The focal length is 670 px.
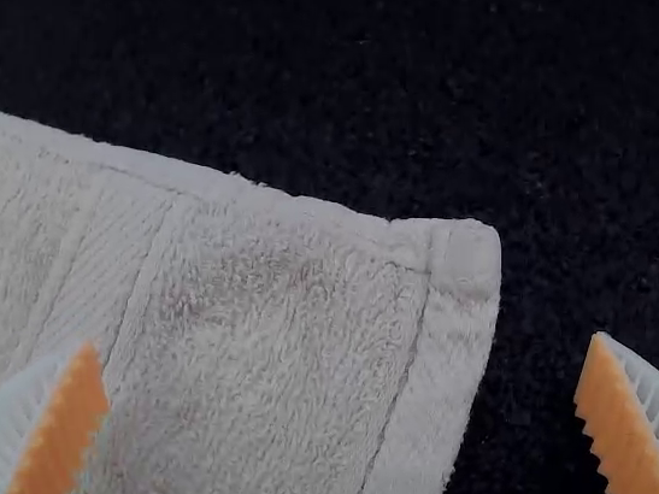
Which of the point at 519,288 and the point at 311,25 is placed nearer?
the point at 519,288

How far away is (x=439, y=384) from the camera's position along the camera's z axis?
113mm

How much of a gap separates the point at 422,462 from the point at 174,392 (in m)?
0.047

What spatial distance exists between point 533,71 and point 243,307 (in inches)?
3.24

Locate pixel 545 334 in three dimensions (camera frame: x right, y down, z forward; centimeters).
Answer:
(4.0, 1.6, 11.6)

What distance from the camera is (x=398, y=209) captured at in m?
0.131

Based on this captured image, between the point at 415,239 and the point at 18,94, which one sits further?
the point at 18,94

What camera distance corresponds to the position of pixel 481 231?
0.124m

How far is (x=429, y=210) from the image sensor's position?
0.427ft

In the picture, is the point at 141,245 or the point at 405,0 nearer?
the point at 141,245

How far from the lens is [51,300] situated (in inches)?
5.11

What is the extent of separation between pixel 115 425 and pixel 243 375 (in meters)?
0.027

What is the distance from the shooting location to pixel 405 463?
10.8 cm

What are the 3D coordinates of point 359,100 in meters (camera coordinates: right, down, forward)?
(0.007, -0.032, 0.143)

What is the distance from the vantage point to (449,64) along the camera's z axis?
14.4 cm

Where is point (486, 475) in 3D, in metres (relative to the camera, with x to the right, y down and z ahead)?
(0.027, 0.040, 0.107)

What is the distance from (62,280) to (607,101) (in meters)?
0.126

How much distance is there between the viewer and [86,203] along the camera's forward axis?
139 mm

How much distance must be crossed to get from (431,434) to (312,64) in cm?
8.6

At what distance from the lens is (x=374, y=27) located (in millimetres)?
151
